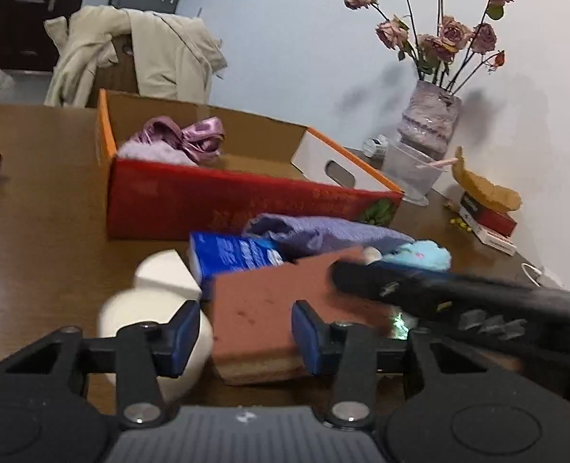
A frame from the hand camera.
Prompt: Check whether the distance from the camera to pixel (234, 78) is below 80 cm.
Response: No.

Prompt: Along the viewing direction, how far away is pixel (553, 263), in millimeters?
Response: I'd estimate 615 mm.

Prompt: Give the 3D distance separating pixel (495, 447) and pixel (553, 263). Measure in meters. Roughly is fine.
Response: My estimate is 0.80 m.

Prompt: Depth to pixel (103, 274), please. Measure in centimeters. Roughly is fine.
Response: Approximately 22 cm.

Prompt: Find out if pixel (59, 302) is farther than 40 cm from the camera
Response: No.

